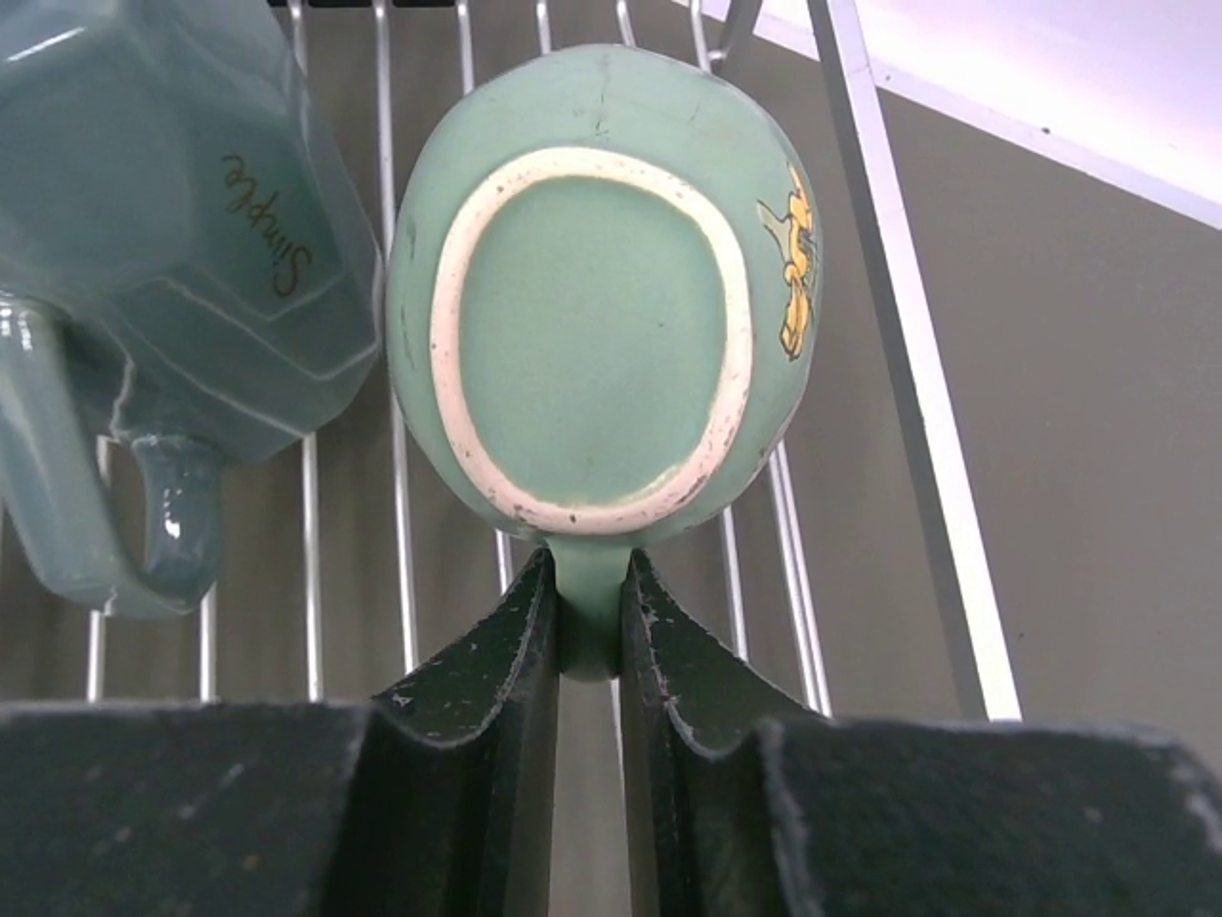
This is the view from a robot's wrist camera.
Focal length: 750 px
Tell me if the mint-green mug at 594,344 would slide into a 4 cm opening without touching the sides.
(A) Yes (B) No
(B) No
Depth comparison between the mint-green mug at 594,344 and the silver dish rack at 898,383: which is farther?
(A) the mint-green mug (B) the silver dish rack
(B) the silver dish rack
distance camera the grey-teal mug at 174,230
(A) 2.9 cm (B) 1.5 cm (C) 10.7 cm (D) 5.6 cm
(C) 10.7 cm
